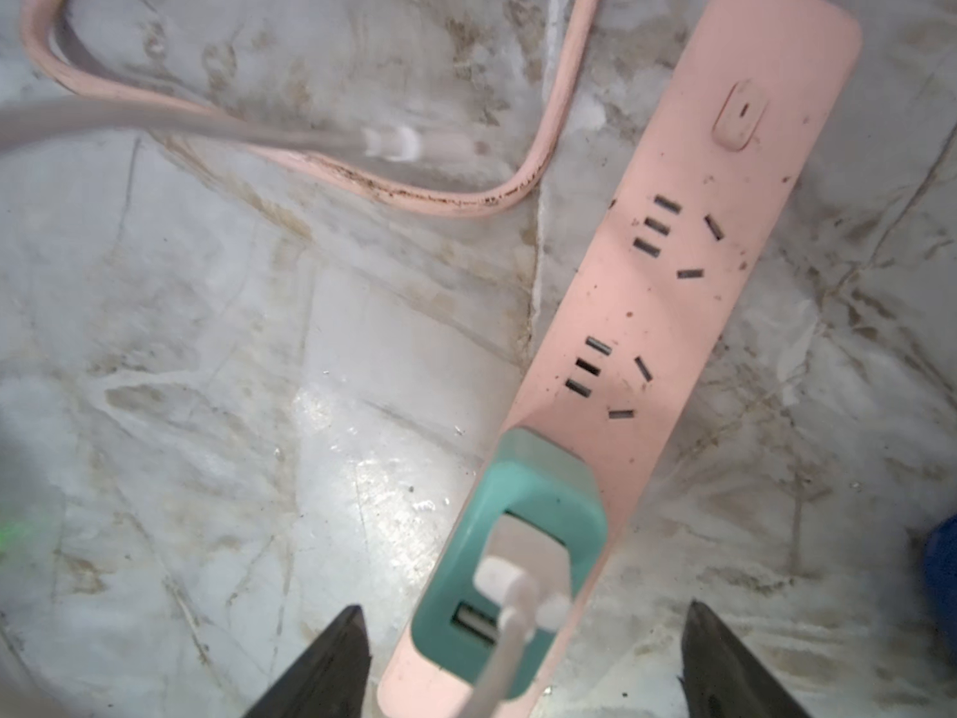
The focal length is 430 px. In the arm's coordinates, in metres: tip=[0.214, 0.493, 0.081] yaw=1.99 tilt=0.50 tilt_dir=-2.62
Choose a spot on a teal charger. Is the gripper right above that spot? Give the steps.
Teal charger: pixel (541, 479)
Spot straight below the gripper: (537, 540)
Offset right in the image ≈ 0.003 m
Offset up in the image ≈ 0.031 m
Image right, in the arm's axes = (cos(yaw), sin(yaw)) = (cos(1.99), sin(1.99)) = (-0.407, 0.913)
Image up, in the arm's axes = (-sin(yaw), cos(yaw)) = (-0.913, -0.407)
Move = offset right × image right + offset up × image up = 0.003 × (-0.407, 0.913) + 0.031 × (-0.913, -0.407) = (-0.030, -0.010) m
Goal = tip + move = (0.214, 0.493) + (-0.030, -0.010) = (0.184, 0.483) m
Length of the move = √((-0.030)² + (-0.010)²) = 0.032 m
Lined up (within 0.02 m)? 0.032 ≥ 0.02, so no
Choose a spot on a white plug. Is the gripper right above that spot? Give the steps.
White plug: pixel (507, 572)
Spot straight below the gripper: (537, 540)
Offset right in the image ≈ -0.003 m
Offset up in the image ≈ 0.019 m (measured in the arm's xy plane; from this camera angle, the point appears below the landing spot)
Image right, in the arm's axes = (cos(yaw), sin(yaw)) = (cos(1.99), sin(1.99)) = (-0.407, 0.913)
Image up, in the arm's axes = (-sin(yaw), cos(yaw)) = (-0.913, -0.407)
Move = offset right × image right + offset up × image up = -0.003 × (-0.407, 0.913) + 0.019 × (-0.913, -0.407) = (-0.016, -0.010) m
Goal = tip + move = (0.214, 0.493) + (-0.016, -0.010) = (0.198, 0.483) m
Length of the move = √((-0.016)² + (-0.010)²) = 0.019 m
Lined up (within 0.02 m)? 0.019 < 0.02, so yes
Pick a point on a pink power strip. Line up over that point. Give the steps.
Pink power strip: pixel (687, 265)
Spot straight below the gripper: (537, 540)
Offset right in the image ≈ 0.043 m
Offset up in the image ≈ 0.083 m
Image right, in the arm's axes = (cos(yaw), sin(yaw)) = (cos(1.99), sin(1.99)) = (-0.407, 0.913)
Image up, in the arm's axes = (-sin(yaw), cos(yaw)) = (-0.913, -0.407)
Move = offset right × image right + offset up × image up = 0.043 × (-0.407, 0.913) + 0.083 × (-0.913, -0.407) = (-0.093, 0.005) m
Goal = tip + move = (0.214, 0.493) + (-0.093, 0.005) = (0.121, 0.498) m
Length of the move = √((-0.093)² + 0.005²) = 0.093 m
Lined up already (within 0.02 m)? 0.093 ≥ 0.02, so no
